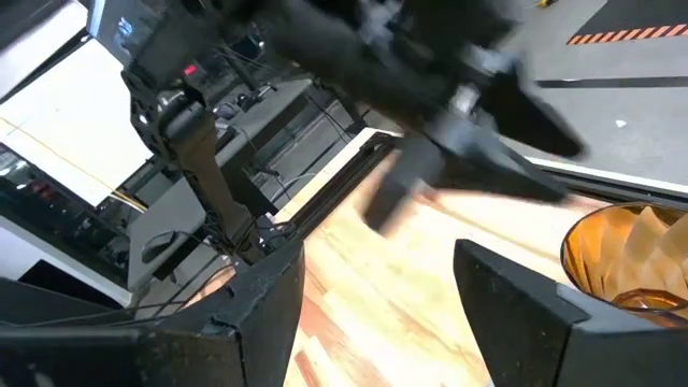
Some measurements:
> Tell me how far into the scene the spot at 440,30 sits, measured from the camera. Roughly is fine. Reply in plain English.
Depth: 0.2 m.
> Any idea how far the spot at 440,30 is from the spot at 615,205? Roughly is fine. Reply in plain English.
Best guess: 0.2 m.
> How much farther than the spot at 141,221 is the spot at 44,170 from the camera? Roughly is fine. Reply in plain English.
by 1.2 m
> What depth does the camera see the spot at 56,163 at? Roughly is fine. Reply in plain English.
2.6 m or so.
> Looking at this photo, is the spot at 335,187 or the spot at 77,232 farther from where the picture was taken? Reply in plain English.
That would be the spot at 77,232.
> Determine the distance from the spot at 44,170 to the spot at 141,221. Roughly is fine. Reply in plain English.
Roughly 1.9 m.
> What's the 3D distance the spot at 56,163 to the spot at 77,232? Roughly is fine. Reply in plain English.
About 0.8 m apart.
